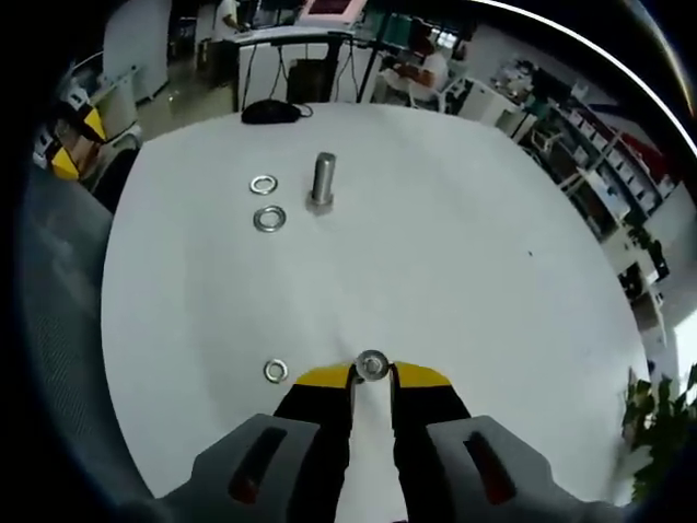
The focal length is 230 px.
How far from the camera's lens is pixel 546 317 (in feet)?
0.775

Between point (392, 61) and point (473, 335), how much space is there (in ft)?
8.390

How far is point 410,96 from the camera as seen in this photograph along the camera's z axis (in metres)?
1.745

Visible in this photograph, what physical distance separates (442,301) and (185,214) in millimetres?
305

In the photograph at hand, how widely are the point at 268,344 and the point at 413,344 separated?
0.410ft

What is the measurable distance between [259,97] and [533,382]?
216.7cm

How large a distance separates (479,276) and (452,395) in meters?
0.222

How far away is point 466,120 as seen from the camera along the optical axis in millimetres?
616

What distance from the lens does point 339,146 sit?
0.339 meters

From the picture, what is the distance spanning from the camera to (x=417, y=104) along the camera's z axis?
1.850 m

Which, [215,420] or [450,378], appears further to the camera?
[450,378]

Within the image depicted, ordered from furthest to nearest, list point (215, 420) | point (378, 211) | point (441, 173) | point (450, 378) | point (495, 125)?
point (495, 125)
point (441, 173)
point (378, 211)
point (450, 378)
point (215, 420)

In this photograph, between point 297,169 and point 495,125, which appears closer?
point 297,169

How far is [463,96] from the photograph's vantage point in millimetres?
2558

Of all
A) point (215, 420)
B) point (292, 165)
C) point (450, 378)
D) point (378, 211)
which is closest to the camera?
point (215, 420)

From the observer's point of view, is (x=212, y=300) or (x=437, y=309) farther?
(x=437, y=309)

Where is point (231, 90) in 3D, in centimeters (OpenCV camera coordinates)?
(-164.2, -229.4, 218.8)

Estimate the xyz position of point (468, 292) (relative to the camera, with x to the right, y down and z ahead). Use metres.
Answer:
(0.135, 0.036, 0.234)

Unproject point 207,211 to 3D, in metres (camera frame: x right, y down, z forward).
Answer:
(-0.164, -0.057, 0.228)

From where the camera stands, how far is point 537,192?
458 mm

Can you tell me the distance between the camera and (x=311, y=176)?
285mm

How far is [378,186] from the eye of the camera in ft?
0.980

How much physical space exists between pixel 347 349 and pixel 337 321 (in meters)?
0.026
